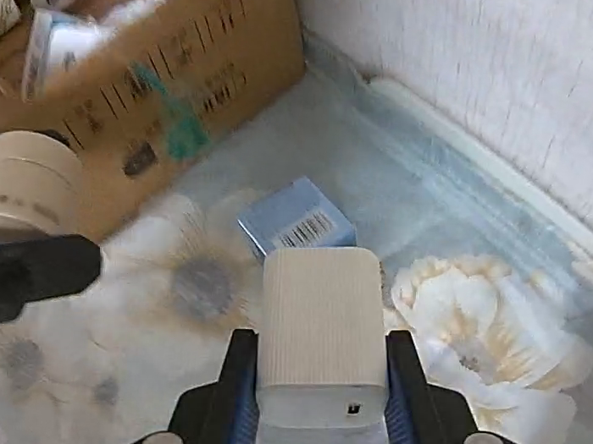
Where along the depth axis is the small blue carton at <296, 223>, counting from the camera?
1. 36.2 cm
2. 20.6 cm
2. 20.6 cm
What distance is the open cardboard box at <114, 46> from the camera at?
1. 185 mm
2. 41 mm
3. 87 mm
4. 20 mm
1. 185 mm
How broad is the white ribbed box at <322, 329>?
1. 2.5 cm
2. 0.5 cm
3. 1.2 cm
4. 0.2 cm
1. 2.5 cm
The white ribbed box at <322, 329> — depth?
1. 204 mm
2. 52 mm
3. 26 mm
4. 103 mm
4. 103 mm
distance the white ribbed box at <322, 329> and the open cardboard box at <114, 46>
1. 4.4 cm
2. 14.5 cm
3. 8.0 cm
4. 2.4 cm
2. 14.5 cm
